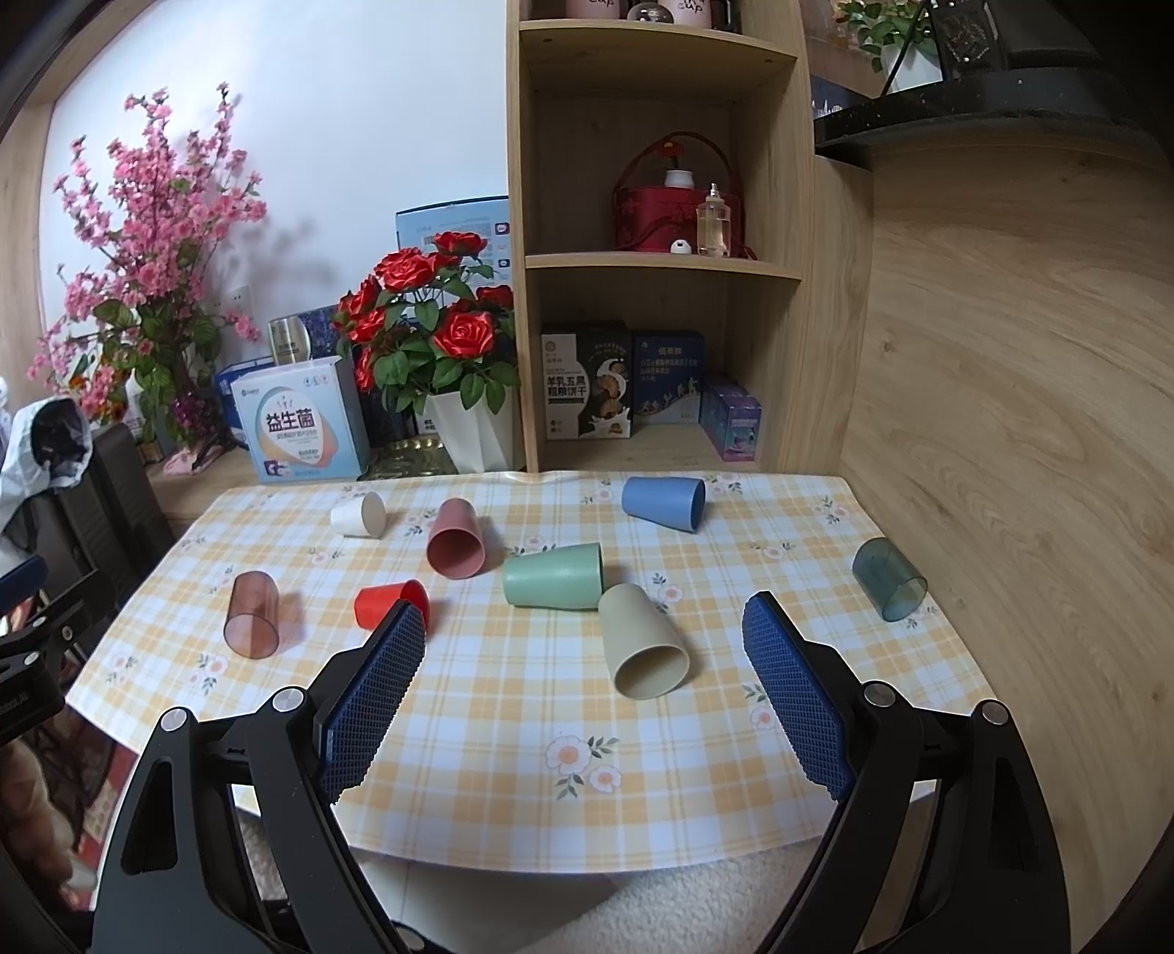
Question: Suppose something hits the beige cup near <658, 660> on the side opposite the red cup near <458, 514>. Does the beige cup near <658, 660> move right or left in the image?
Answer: left

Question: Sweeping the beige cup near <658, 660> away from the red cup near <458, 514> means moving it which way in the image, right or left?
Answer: right

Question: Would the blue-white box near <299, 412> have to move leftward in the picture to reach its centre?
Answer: no

